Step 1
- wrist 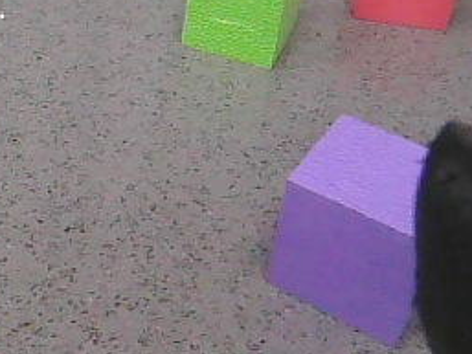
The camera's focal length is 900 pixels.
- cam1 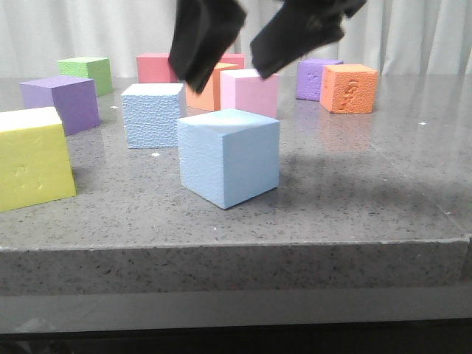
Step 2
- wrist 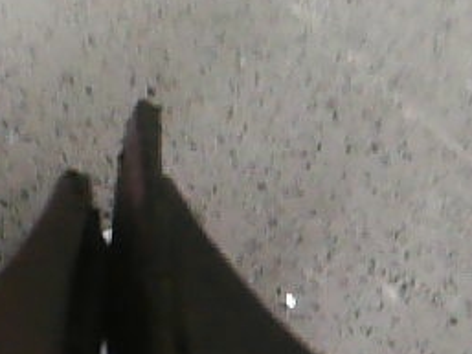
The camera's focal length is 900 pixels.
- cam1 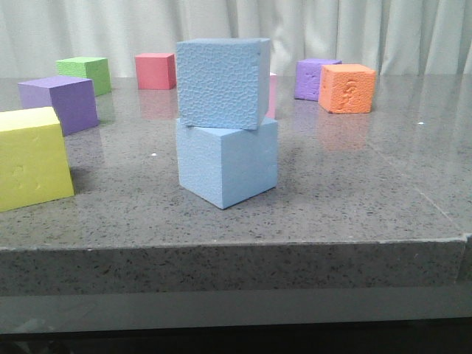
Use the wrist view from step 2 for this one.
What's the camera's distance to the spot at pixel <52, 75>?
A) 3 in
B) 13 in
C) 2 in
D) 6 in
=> B) 13 in
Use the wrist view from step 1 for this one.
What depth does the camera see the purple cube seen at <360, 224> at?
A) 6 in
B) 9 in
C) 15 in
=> C) 15 in
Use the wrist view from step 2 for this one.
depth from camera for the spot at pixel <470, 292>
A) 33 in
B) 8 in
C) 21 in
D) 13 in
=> D) 13 in
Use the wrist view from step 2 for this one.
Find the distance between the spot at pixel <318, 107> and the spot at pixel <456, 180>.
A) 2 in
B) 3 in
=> A) 2 in
